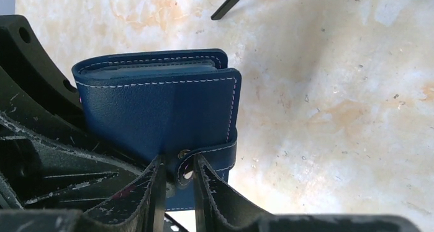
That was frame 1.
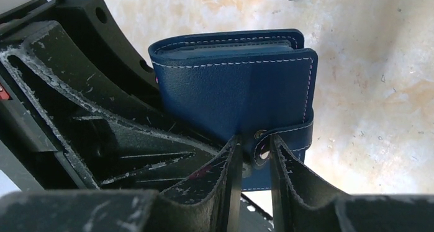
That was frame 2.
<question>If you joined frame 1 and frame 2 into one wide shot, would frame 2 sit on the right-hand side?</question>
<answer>No</answer>
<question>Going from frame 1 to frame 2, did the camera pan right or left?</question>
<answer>Left</answer>
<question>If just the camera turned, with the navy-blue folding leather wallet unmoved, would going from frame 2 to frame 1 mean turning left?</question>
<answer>No</answer>
